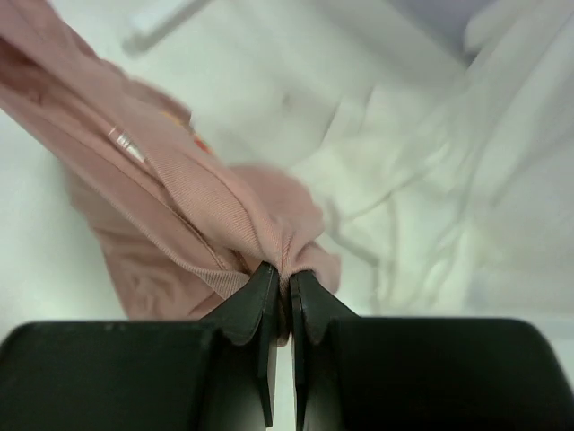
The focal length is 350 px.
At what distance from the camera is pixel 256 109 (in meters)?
0.453

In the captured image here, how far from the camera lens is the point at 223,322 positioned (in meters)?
0.081

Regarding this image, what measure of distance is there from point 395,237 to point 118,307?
12.29 inches

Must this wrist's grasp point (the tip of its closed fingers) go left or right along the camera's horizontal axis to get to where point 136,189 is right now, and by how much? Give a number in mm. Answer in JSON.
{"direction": "left", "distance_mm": 68}

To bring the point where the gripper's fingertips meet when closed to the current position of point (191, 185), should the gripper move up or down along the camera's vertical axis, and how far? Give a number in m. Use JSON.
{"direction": "up", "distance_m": 0.033}

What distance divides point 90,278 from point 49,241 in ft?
0.199

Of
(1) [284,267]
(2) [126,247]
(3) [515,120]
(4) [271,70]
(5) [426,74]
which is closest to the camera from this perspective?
(1) [284,267]

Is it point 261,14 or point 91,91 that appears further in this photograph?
point 261,14

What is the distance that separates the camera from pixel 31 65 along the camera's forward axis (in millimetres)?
160

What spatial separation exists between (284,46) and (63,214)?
13.83 inches

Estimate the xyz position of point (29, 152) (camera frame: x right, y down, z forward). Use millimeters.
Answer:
(-288, -70, 395)

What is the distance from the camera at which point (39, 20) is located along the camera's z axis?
0.154 m

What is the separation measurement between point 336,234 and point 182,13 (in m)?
0.363

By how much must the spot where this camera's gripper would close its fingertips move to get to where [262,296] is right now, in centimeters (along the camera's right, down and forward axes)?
(-0.6, 0.3, -4.8)

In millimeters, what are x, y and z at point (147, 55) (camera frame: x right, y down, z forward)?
(-175, -204, 451)

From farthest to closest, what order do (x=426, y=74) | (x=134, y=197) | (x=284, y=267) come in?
(x=426, y=74)
(x=134, y=197)
(x=284, y=267)

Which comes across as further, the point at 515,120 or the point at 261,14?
the point at 261,14

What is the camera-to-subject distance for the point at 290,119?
456 millimetres

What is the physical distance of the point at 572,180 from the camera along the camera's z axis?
287 mm

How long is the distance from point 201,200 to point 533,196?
316 millimetres

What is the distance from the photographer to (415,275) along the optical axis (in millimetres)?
400

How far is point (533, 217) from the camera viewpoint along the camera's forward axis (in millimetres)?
315

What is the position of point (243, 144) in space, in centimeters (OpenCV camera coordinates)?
(-5.0, -8.6, 43.7)

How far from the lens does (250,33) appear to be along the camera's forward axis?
1.591 feet

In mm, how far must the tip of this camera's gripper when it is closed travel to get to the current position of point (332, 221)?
278

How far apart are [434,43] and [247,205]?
52.0cm

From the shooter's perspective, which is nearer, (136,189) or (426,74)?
(136,189)
